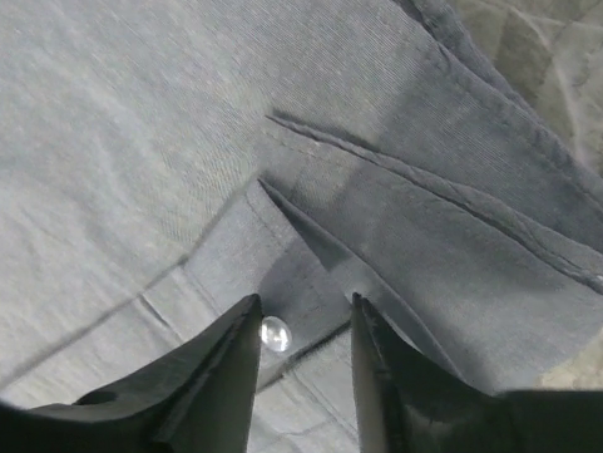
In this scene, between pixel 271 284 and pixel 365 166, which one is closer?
pixel 365 166

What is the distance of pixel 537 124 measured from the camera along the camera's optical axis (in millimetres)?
122

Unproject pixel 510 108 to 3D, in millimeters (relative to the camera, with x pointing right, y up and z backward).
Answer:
(53, 30, -123)

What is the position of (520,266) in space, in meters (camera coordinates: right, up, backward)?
(0.061, -0.011, -0.134)

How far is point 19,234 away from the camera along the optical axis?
0.210m

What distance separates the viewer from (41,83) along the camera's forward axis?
0.575 ft

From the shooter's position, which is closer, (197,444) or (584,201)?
(197,444)

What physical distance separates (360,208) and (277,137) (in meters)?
0.033

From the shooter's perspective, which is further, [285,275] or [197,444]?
[285,275]

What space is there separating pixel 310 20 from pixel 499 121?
0.188ft

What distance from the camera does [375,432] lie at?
0.072 m

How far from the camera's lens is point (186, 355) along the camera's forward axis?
9.7cm

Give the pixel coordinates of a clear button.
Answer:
(276, 335)

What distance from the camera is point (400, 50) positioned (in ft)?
0.420

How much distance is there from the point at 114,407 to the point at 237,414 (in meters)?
0.042

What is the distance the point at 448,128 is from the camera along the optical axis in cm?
13.2

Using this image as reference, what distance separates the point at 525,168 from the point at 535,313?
0.043 meters

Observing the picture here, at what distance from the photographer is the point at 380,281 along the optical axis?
0.154 meters
